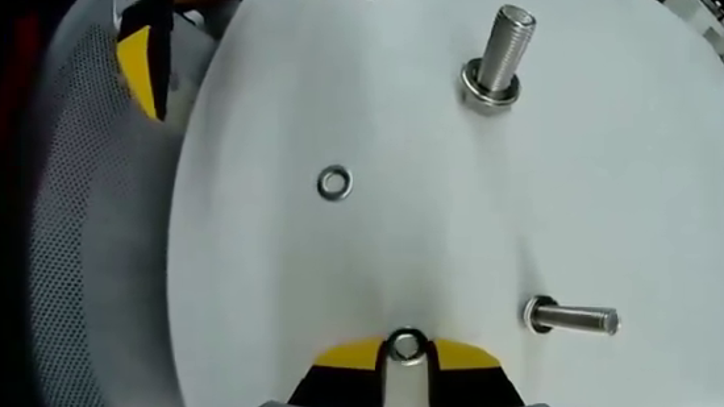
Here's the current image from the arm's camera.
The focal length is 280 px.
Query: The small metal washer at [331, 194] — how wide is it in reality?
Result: 1.9 cm.
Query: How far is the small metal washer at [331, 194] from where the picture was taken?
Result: 14.2 cm.
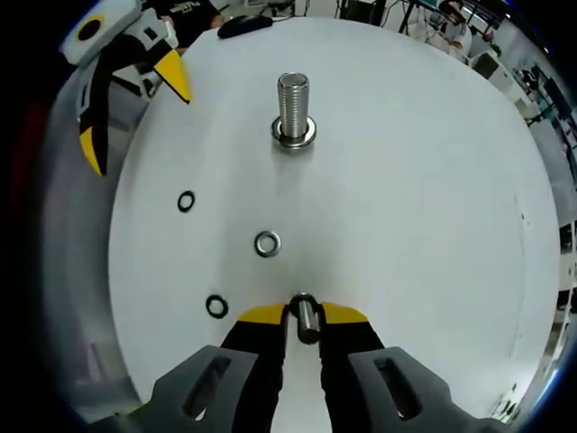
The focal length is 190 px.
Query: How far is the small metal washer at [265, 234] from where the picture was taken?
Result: 13.8 cm.
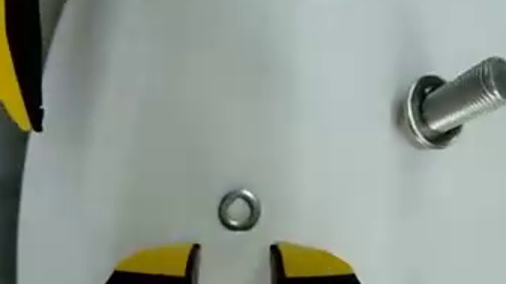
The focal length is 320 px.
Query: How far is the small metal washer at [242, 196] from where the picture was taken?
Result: 14.3 cm.
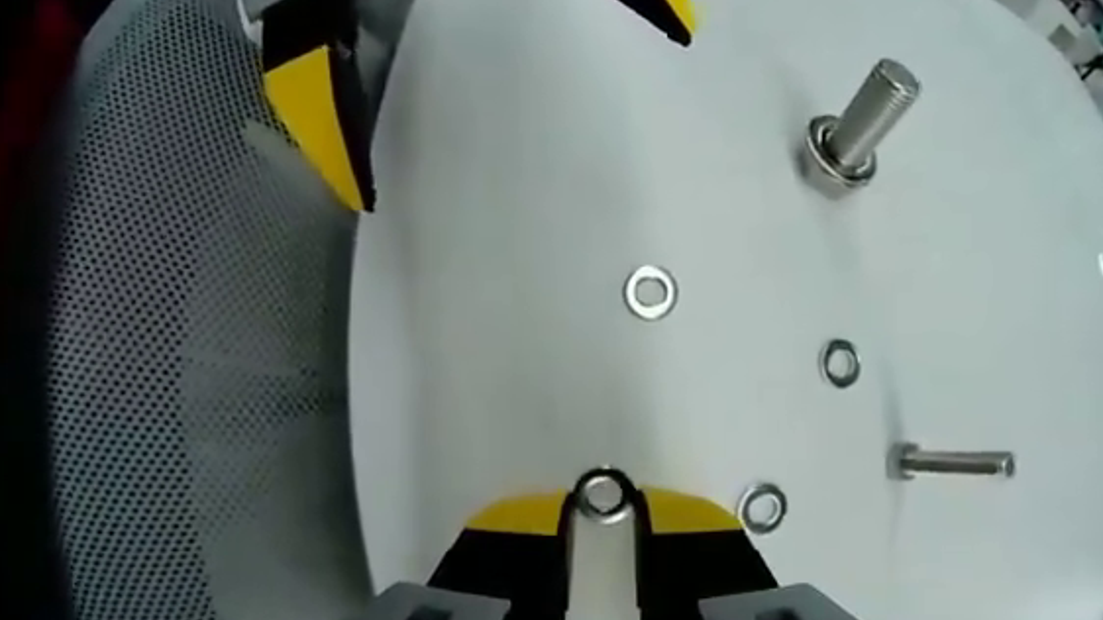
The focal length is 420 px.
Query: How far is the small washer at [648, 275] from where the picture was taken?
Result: 15.0 cm.
